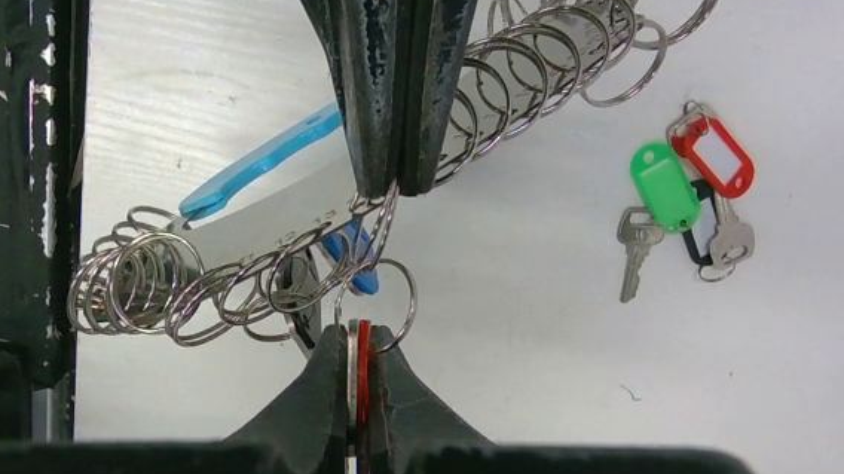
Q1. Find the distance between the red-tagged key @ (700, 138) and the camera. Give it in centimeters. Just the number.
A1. 27.3

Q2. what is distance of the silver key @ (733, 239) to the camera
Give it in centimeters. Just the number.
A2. 29.6

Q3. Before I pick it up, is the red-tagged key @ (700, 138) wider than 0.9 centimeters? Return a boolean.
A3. true

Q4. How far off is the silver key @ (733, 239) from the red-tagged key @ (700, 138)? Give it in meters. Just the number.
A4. 0.060

